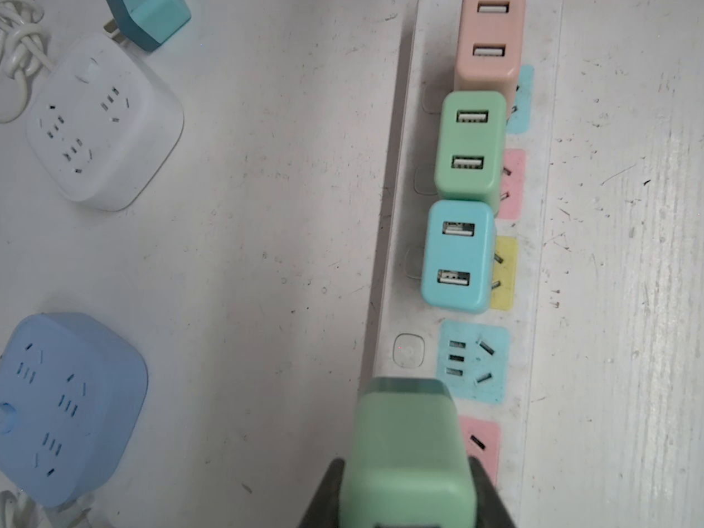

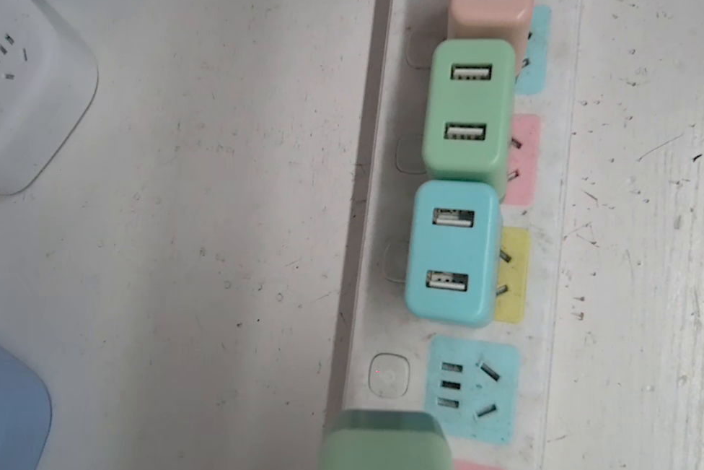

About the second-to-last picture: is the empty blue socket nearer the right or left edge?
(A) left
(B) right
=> B
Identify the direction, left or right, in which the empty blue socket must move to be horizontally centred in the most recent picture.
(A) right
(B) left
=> B
